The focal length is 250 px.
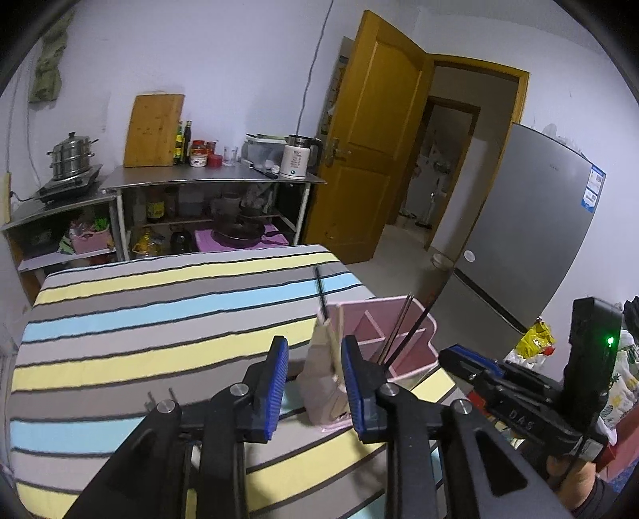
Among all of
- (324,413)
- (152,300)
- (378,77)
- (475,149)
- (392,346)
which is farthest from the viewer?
(475,149)

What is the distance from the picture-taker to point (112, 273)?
39.4cm

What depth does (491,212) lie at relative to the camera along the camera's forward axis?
0.841 meters

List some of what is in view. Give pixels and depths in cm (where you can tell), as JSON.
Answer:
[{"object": "grey fridge", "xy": [531, 223]}, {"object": "yellow wooden door", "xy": [368, 136], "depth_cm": 141.0}]

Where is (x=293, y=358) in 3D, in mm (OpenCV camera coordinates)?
(-35, 122, 364)

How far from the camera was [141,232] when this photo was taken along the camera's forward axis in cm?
120.2

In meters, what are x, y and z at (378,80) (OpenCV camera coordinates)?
(0.396, -1.274, 1.153)

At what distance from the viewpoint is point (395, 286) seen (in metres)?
2.005

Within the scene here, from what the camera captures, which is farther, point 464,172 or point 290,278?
point 464,172

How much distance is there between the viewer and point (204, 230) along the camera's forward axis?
138.1cm

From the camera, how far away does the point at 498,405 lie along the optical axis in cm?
10.8

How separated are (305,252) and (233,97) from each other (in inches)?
48.89

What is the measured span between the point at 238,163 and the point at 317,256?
112.8cm

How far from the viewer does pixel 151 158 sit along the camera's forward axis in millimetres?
1037

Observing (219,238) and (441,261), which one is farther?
(441,261)

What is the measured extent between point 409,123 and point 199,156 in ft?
4.913

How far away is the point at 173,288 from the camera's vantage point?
41.4 cm

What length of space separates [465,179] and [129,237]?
3.167 m
